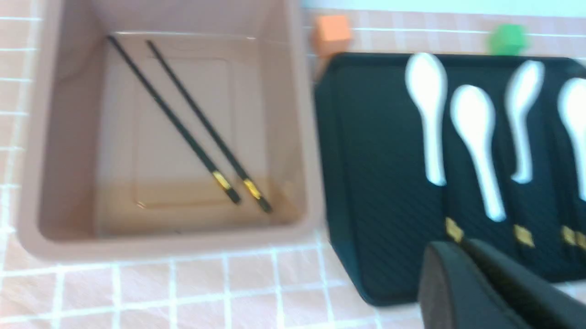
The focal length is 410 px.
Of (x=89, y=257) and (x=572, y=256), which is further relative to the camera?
(x=572, y=256)

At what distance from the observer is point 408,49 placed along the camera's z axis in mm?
563

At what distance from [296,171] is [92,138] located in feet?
0.672

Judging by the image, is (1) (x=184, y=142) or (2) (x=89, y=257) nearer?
(2) (x=89, y=257)

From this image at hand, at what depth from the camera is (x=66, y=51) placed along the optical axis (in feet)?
1.188

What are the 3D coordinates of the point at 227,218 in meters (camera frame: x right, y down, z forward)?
(-0.069, 0.050, 0.424)

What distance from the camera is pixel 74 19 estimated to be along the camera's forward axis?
1.254 ft

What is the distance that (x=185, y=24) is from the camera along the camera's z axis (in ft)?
1.567

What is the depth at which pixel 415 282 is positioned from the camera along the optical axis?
44.7 centimetres

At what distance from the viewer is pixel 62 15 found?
0.360 meters

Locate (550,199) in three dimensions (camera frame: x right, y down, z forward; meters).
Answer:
(0.329, 0.039, 0.534)

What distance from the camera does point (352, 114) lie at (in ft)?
1.673

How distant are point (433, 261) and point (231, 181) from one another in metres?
0.347

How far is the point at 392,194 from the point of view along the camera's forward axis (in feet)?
1.578

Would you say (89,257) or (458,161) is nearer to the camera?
(89,257)

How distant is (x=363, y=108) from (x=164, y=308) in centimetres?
32.1

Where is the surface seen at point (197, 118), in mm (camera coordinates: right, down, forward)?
(-108, -57, 458)

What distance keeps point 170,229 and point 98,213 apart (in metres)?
0.068

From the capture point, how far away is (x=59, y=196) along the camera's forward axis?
13.00 inches

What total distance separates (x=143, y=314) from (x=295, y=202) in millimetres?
167

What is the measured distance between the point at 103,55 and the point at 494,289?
45.8 centimetres
